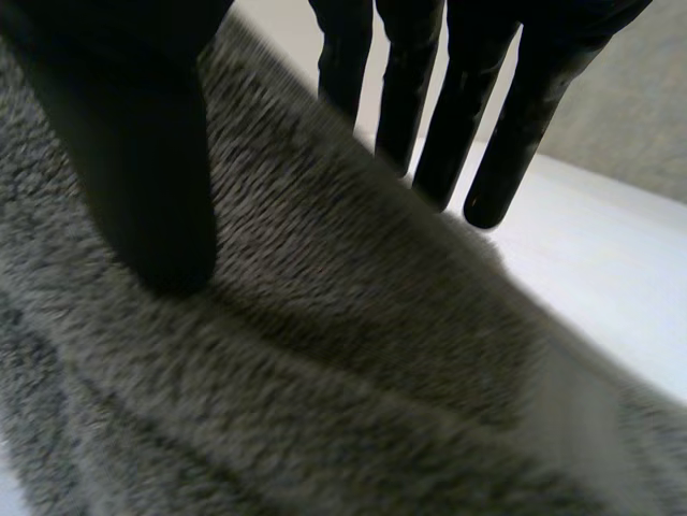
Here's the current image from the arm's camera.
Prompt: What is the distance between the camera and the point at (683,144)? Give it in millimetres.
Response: 541 mm

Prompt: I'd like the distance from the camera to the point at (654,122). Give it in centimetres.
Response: 57.1 cm

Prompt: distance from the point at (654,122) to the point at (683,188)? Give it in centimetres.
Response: 10.0 cm

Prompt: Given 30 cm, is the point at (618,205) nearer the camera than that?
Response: Nope

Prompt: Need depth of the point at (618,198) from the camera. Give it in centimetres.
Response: 52.8 cm

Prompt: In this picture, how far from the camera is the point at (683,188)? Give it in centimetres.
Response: 54.4 cm

